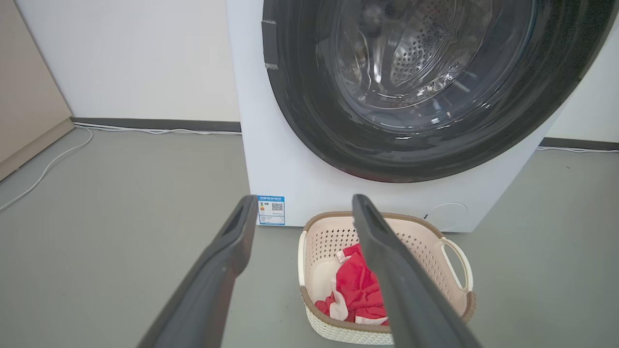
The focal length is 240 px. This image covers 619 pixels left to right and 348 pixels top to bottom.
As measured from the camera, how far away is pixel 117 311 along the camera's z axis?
1.586ft

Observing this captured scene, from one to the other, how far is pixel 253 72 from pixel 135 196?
0.64m

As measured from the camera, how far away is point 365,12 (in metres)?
0.37

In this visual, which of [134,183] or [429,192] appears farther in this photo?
[134,183]

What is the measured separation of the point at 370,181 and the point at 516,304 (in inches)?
17.93

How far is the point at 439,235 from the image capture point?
0.49 m

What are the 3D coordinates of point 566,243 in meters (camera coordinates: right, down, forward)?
(0.792, 0.184, 0.690)

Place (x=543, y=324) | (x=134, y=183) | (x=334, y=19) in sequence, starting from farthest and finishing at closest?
1. (x=134, y=183)
2. (x=543, y=324)
3. (x=334, y=19)

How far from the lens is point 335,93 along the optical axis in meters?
0.42

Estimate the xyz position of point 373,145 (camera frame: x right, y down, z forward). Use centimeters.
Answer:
(12.2, -7.5, 46.1)

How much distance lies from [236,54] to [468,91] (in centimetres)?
42.5

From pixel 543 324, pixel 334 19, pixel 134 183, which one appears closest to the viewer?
pixel 334 19

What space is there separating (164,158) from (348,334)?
3.003 ft

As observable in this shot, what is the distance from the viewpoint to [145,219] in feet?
2.26

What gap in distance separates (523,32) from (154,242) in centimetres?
90.2

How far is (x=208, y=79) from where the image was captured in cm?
92.8

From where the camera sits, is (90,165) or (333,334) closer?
(333,334)

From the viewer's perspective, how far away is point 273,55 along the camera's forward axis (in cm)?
35.3

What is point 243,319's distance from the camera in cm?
49.2

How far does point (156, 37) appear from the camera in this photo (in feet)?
2.74

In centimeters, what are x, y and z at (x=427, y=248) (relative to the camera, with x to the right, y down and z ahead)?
(25.7, 14.2, 51.5)

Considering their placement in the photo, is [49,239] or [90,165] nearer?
[49,239]

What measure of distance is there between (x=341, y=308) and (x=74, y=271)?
2.108 feet
